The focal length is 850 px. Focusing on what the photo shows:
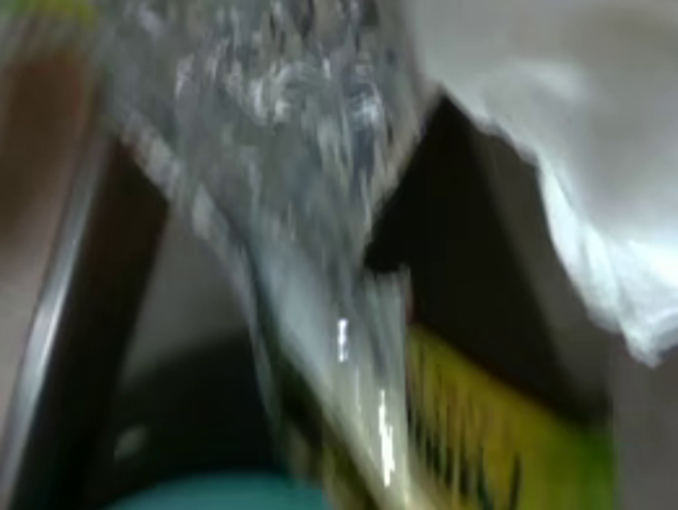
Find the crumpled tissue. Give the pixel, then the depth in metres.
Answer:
(663, 35), 0.127 metres

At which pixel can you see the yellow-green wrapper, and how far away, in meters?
[466, 485], 0.125 meters

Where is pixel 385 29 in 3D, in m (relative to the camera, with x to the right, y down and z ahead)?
(0.007, -0.034, 0.129)

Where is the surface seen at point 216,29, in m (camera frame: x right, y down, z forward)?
(-0.018, -0.033, 0.125)

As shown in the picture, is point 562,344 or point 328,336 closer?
point 328,336

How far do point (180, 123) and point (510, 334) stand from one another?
0.073 metres

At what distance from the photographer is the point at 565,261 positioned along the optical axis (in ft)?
0.463

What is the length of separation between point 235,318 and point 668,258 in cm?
7.5

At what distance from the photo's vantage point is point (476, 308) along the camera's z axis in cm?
15.5

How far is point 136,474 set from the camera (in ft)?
0.540

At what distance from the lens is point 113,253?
15.1 cm

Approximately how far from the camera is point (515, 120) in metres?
0.126

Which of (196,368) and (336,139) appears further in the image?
(196,368)

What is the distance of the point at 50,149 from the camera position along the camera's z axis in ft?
0.478

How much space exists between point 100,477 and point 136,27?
0.293 feet

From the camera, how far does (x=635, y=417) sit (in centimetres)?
16.1

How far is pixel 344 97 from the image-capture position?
128 mm
